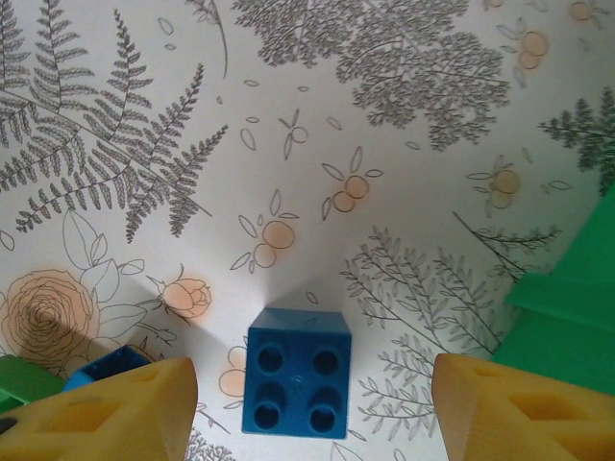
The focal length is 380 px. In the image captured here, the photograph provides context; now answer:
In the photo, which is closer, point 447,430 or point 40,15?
point 447,430

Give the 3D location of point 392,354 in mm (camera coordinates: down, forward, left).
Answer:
(50, 149, -33)

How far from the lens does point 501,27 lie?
0.512 ft

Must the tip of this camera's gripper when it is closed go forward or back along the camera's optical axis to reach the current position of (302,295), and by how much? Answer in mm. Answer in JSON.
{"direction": "forward", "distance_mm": 57}

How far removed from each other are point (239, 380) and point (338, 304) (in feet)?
0.16

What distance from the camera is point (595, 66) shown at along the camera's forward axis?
15.5cm

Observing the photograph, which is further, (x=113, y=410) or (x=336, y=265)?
(x=336, y=265)

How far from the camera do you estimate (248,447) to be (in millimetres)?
147

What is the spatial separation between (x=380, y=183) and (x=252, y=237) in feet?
0.18

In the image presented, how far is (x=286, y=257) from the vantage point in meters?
0.15

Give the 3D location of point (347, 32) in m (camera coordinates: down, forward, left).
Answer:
(-0.083, 0.156, -0.016)

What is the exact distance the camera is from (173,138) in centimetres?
15.4

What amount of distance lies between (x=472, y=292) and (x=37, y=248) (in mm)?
177

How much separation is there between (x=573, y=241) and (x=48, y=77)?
227 mm

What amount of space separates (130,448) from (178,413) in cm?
2.1

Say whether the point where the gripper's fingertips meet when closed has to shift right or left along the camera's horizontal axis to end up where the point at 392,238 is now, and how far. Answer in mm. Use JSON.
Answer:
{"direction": "right", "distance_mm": 32}

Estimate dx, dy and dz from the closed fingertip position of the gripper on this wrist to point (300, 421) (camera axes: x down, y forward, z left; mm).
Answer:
(20, 15, 4)

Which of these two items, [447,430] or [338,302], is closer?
[447,430]

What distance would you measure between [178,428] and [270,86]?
5.00 inches

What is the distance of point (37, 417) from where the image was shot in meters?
0.06

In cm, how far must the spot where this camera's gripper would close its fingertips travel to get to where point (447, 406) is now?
3.2

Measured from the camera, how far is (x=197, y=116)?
154mm

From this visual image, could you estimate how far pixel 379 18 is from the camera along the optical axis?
6.16 inches

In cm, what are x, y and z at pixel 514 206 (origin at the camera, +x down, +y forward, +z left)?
(-0.9, 15.2, -8.3)

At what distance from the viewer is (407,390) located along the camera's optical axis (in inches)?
5.84
